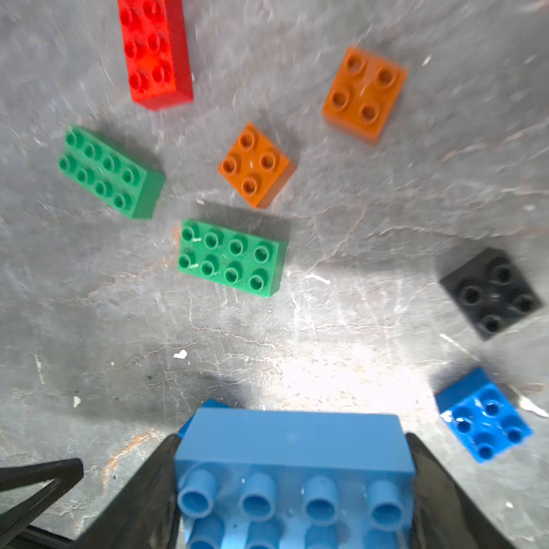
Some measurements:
> Determine the distance from the light blue oblong brick @ [293, 437] to the black brick @ [490, 292]. (in inches) Number only.
4.8
> Could you tell me how long the green brick @ [232, 258] is in the real world? (in inches) Number only.
2.6
> distance from camera to the light blue oblong brick @ [293, 437]? (in inches) Number only.
3.3
> Camera-to-green brick @ [232, 258] range? (in inches) Number only.
7.2
> In this picture, how far from the camera is the black brick @ [490, 292]? (in inches) Number only.
5.9
